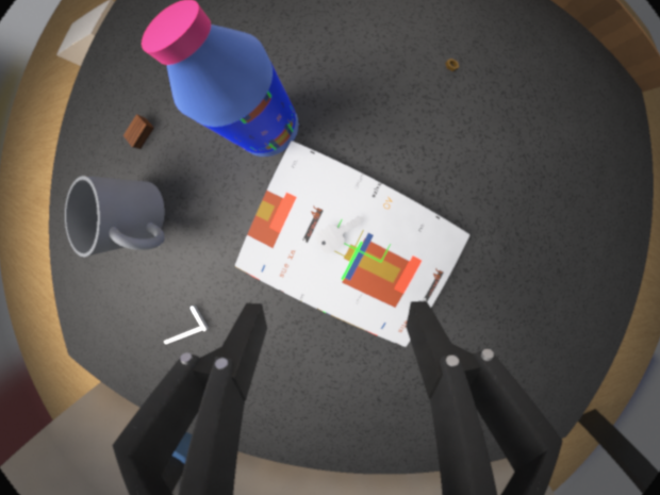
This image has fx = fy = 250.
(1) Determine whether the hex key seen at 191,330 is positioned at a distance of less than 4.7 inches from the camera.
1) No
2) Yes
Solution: 1) No
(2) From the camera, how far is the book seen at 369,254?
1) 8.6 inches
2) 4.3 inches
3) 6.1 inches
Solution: 1) 8.6 inches
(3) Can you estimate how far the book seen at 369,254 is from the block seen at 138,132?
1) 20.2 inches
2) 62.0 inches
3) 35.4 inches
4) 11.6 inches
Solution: 4) 11.6 inches
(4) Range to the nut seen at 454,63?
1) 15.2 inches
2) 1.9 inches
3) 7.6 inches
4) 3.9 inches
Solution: 3) 7.6 inches
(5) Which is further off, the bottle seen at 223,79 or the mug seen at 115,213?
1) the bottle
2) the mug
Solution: 2) the mug
